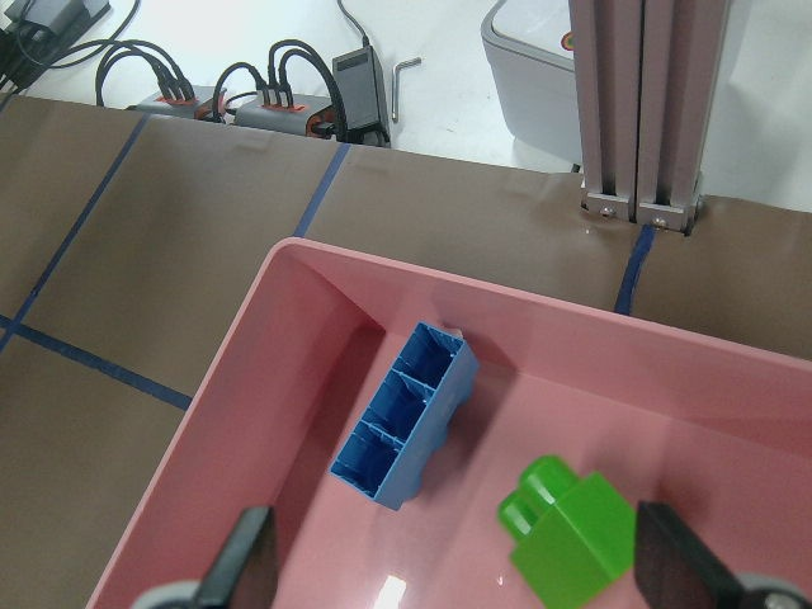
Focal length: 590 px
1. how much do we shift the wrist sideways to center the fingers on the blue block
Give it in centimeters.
1.6 centimeters to the left
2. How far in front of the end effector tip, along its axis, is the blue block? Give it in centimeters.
17.4 centimeters
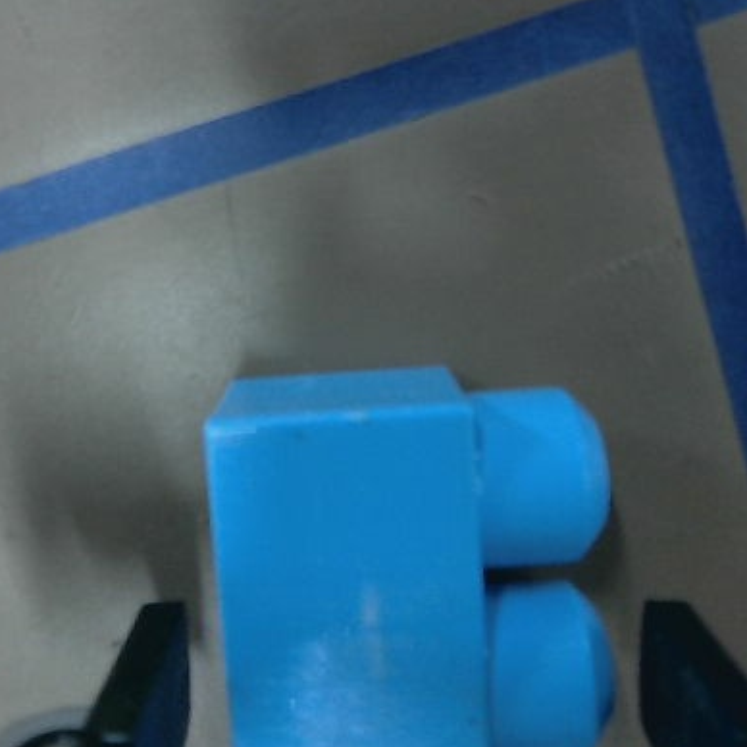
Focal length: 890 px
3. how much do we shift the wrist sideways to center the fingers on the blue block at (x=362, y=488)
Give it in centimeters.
1.1 centimeters to the left
